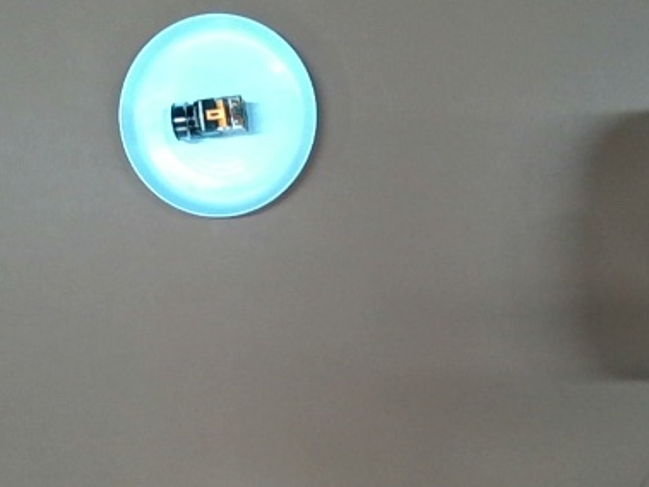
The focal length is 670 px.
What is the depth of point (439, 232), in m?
0.639
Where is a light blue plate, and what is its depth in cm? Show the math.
Pixel: (208, 55)
Edges: (147, 44), (288, 186)
Apparent span = sqrt((288 - 147)^2 + (186 - 44)^2) = 200 px
Real span: about 18.6 cm
Depth = focal length * real span / apparent span = 670 * 18.6 / 200 = 62.3 cm
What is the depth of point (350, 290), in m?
0.648
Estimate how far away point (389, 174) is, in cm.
63.4
